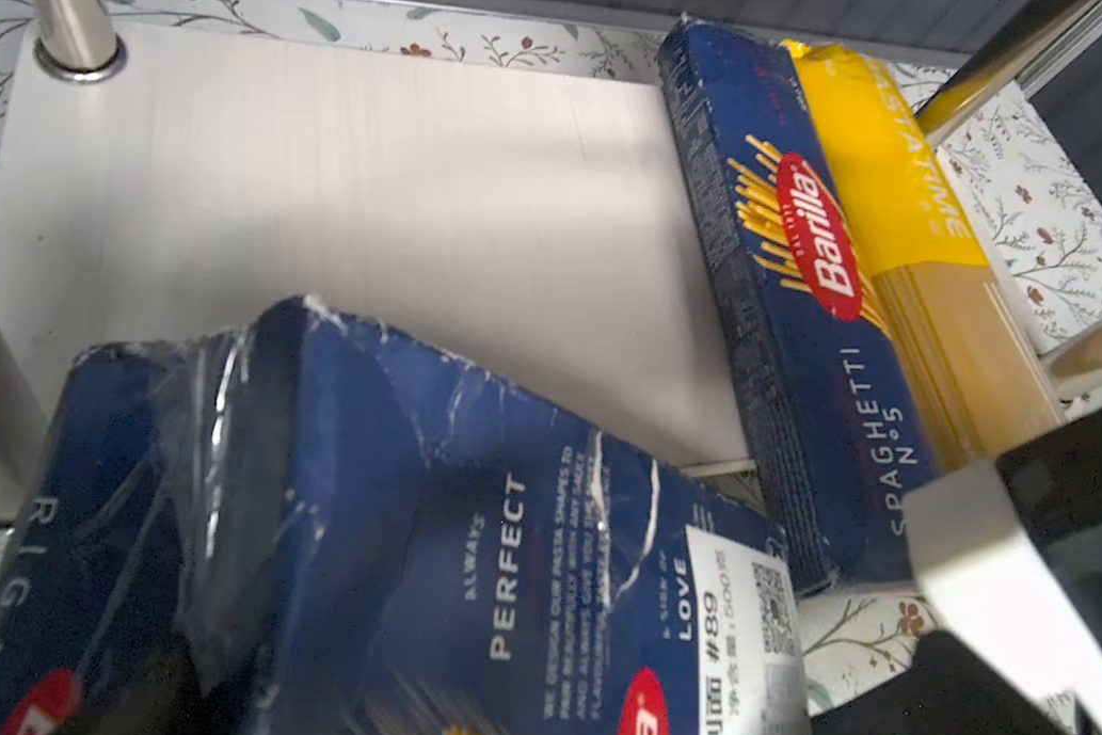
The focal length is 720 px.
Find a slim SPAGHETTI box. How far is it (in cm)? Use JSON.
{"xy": [826, 408], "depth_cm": 27.7}
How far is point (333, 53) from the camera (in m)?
0.328
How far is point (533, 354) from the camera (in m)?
0.286
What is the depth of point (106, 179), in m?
0.261
